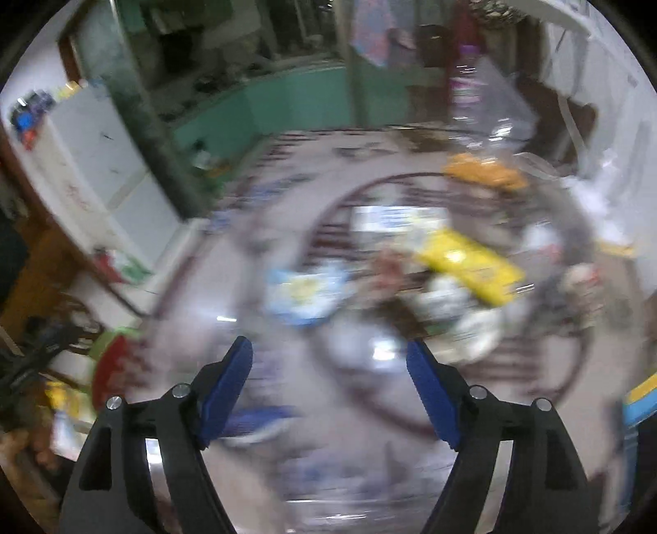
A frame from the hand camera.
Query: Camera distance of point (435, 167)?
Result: Roughly 430 millimetres.
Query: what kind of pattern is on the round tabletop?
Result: it has dark curved bands with rows of short stripes on a pale surface.
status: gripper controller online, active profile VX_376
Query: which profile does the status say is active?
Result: the active profile is VX_376.
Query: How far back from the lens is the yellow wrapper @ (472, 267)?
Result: The camera is 216 millimetres from the yellow wrapper @ (472, 267).
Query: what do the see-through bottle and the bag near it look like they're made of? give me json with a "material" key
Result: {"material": "clear plastic"}
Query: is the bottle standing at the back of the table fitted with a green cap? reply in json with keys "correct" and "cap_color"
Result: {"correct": false, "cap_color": "purple"}
